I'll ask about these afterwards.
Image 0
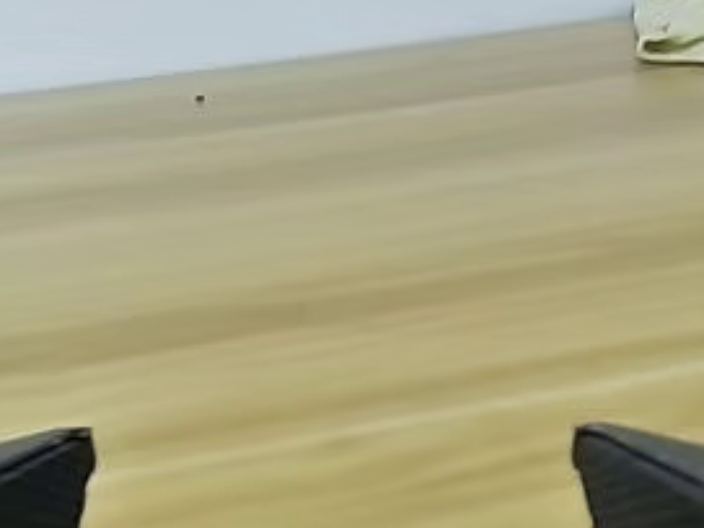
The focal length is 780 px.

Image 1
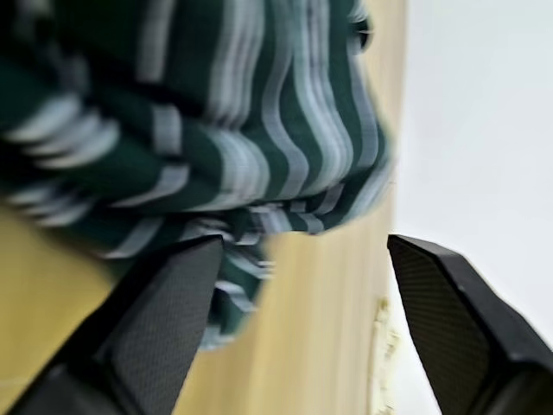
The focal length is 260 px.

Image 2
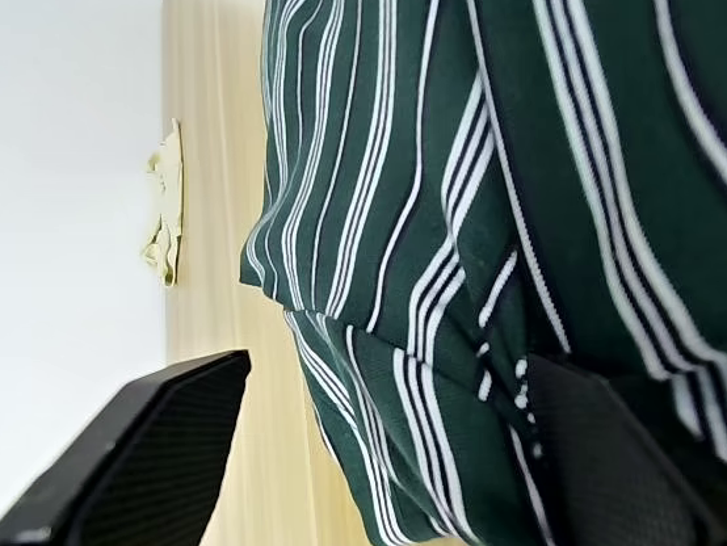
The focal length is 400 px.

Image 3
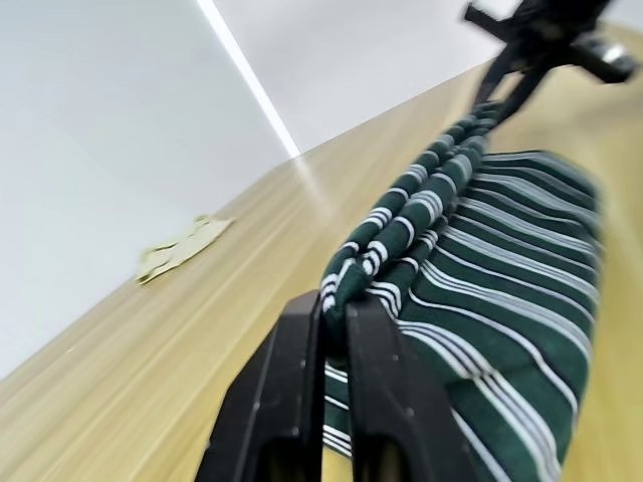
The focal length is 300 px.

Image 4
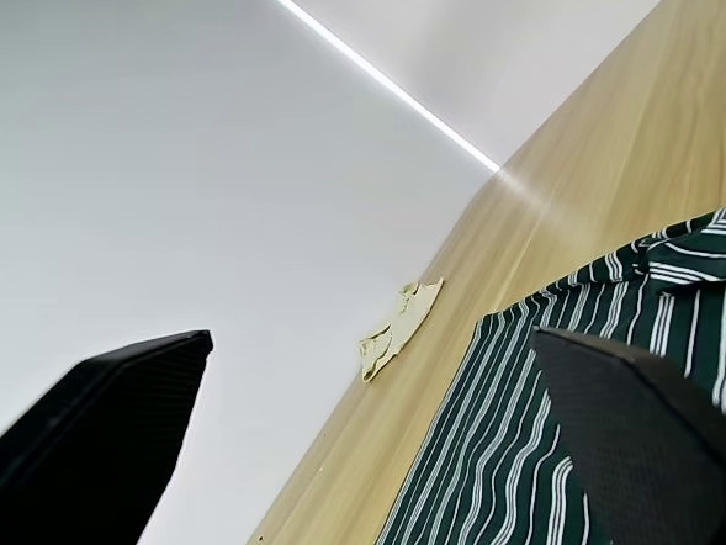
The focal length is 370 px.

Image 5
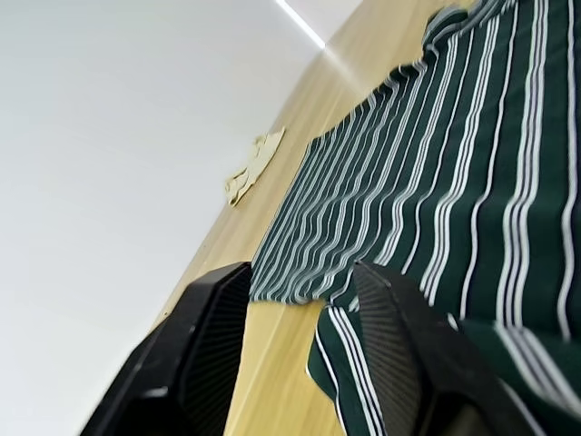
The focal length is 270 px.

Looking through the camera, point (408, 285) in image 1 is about 0.083 metres away.
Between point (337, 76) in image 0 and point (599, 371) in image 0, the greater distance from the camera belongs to point (337, 76) in image 0.
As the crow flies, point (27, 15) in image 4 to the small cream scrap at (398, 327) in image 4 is 0.971 metres.
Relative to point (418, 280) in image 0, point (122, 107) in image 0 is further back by 0.236 metres.
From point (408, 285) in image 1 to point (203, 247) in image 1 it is 0.065 metres.
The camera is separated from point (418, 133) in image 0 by 0.476 metres.
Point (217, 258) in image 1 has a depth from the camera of 0.088 metres.
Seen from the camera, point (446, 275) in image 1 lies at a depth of 0.064 metres.
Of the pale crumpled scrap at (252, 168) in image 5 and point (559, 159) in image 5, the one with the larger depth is the pale crumpled scrap at (252, 168) in image 5.
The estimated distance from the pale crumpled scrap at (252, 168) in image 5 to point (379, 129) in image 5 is 0.447 metres.
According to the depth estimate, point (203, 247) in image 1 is 0.081 metres from the camera.
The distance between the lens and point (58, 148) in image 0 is 0.486 metres.
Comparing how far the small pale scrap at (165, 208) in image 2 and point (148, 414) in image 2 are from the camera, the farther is the small pale scrap at (165, 208) in image 2.
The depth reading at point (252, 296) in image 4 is 0.714 metres.
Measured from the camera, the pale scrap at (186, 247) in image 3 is 0.656 metres away.
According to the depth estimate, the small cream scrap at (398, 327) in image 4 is 0.700 metres from the camera.
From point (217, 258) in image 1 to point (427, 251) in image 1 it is 0.064 metres.
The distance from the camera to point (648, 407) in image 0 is 0.235 metres.
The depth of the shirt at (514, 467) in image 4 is 0.228 metres.
